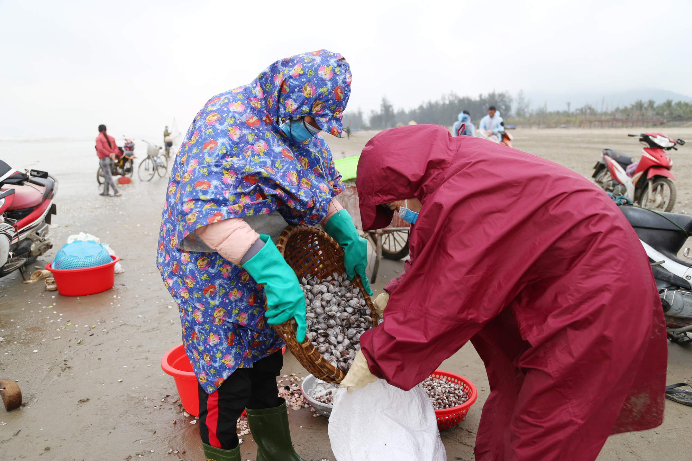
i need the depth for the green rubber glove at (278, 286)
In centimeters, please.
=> roughly 144.8cm
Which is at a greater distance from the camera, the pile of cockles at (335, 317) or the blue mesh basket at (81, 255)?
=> the blue mesh basket
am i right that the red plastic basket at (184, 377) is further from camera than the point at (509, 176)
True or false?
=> true
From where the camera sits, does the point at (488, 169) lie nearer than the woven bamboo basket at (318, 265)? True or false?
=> true
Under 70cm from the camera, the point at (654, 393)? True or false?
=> false
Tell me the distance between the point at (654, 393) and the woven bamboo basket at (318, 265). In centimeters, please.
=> roughly 105.2cm
